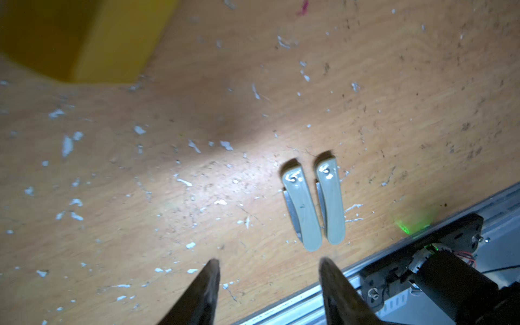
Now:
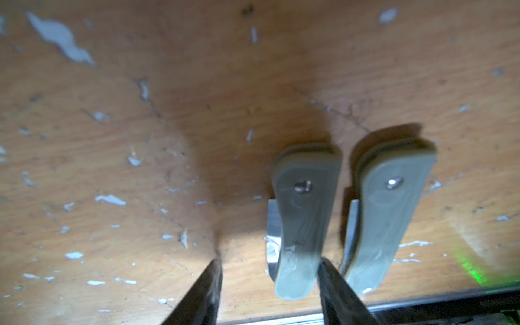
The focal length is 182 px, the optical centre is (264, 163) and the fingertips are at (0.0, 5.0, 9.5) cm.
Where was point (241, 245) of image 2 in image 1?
[273, 222]
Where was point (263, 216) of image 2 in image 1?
[283, 200]
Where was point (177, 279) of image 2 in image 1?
[239, 258]
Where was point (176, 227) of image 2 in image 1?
[244, 214]
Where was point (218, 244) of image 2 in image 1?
[263, 223]
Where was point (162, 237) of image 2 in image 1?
[237, 222]
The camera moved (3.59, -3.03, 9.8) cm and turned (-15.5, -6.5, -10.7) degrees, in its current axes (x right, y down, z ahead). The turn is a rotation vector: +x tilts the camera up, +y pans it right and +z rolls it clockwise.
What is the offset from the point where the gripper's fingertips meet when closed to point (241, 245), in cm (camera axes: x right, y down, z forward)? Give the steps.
Same point in image 1: (273, 222)
Lens distortion: small
With the camera's turn undone = (273, 222) rotated by (15.5, 6.5, 10.7) degrees = (287, 174)
Parallax in y = 174 − 245 = -71 px
Pixels from centre = 174 − 163 = 11 px
Depth = (focal length × move down − pixels from centre × move ahead) ÷ parallax = (182 × (-3.03) − 11 × 9.8) ÷ (-71) = (-551.46 − 107.8) ÷ (-71) = -659.26 ÷ (-71) = 9.3 cm
Right of the camera ≈ -1.2 cm
Down from the camera ≈ 3.9 cm
From the fingertips = (right, down, depth) − fingertips = (-1.2, 3.9, 9.3) − (0.0, 5.0, 9.5) = (-1.2, -1.1, -0.2) cm
Would closing now pinch that exact spot? maybe
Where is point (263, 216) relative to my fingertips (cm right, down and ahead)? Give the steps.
Same point in image 1: (283, 200)
Lens distortion: small
With the camera's turn undone = (283, 200) rotated by (15.5, 6.5, 10.7) degrees = (301, 155)
Parallax in y = 155 − 216 = -61 px
Pixels from centre = 155 − 163 = -8 px
Depth = (focal length × move down − pixels from centre × move ahead) ÷ parallax = (182 × (-3.03) − (-8) × 9.8) ÷ (-61) = (-551.46 − (-78.4)) ÷ (-61) = -473.06 ÷ (-61) = 7.8 cm
Right of the camera ≈ 0.0 cm
Down from the camera ≈ 2.1 cm
From the fingertips = (right, down, depth) − fingertips = (0.0, 2.1, 7.8) − (0.0, 5.0, 9.5) = (0.0, -2.9, -1.7) cm
Would closing now pinch that exact spot? no
